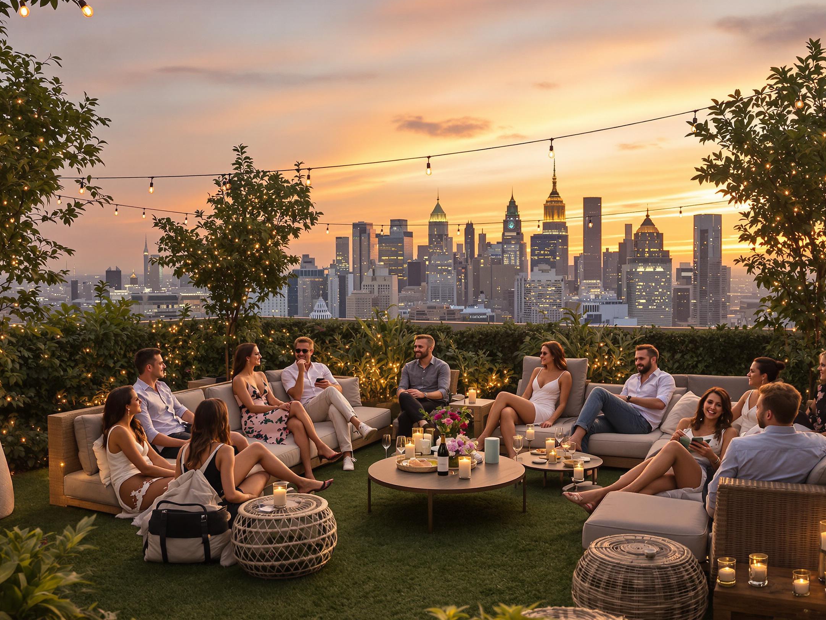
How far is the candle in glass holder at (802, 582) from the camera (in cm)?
280.1
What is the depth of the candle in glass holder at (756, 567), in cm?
289.1
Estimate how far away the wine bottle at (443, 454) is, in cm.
457.8
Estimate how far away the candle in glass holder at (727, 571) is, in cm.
293.0
